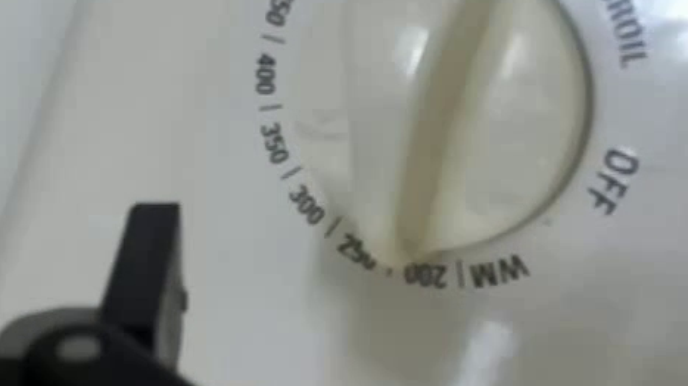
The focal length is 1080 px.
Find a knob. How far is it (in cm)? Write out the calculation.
Position in the image: (439, 130)
Edges: (294, 135), (581, 54)
Apparent size = √((581 - 294)² + (135 - 54)²) = 298 px
Real size ≈ 5.5 cm
Distance = focal length · real size / apparent size = 1080 · 5.5 / 298 = 19.9 cm
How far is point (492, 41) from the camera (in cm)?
17.8
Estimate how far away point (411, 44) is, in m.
0.183
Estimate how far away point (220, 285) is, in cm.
21.7
